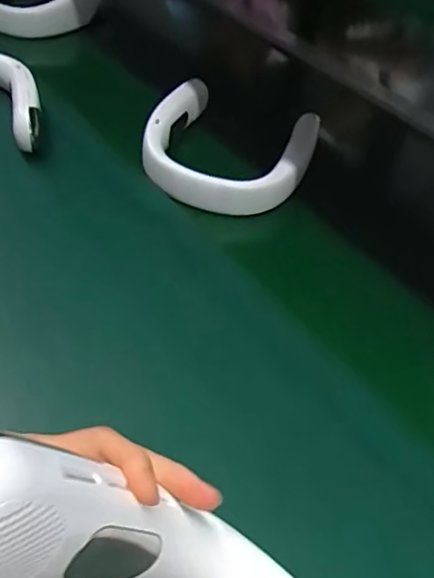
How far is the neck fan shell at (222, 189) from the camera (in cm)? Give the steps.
Opposite edges: (144, 127), (304, 175)
Actual size ≈ 19.9 cm
Apparent size = √((304 − 144)² + (175 − 127)²) = 167 px
Focal length ≈ 550 px
Distance from the camera = focal length × actual size ÷ apparent size = 550 × 19.9 ÷ 167 = 65.5 cm
